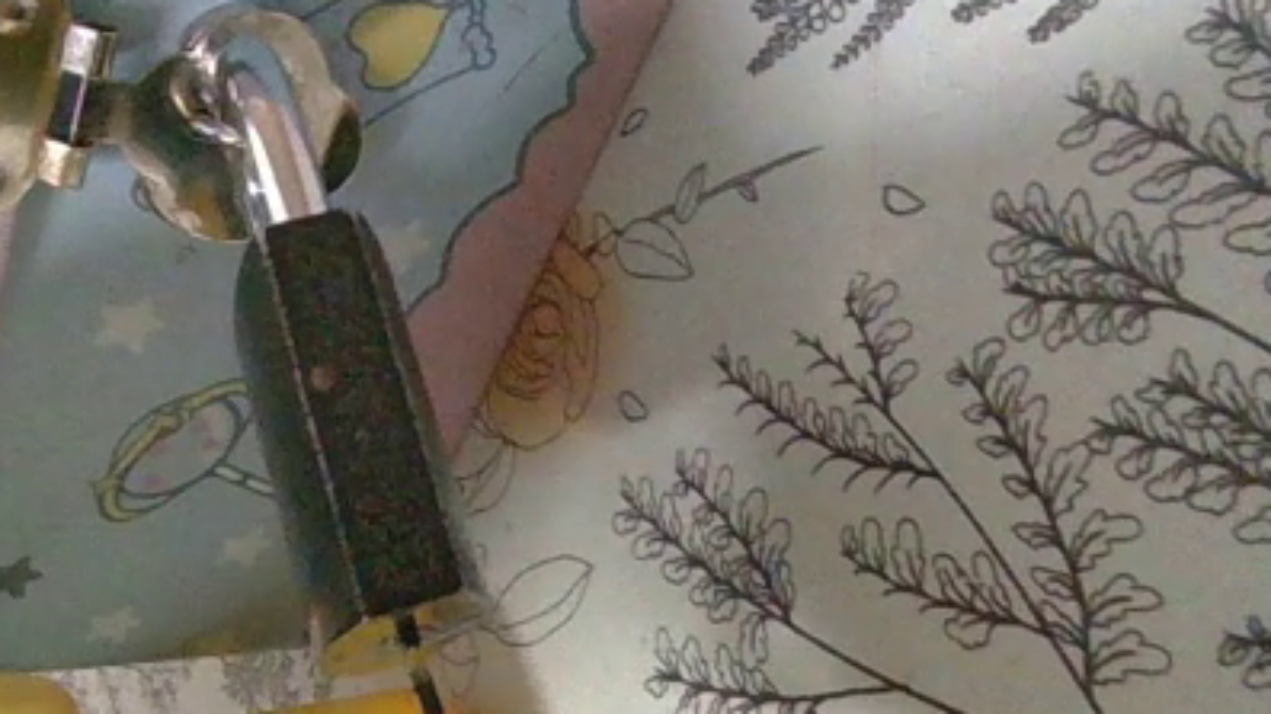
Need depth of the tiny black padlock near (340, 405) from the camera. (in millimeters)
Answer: Around 85 mm.
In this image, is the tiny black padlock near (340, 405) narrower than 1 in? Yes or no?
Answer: Yes
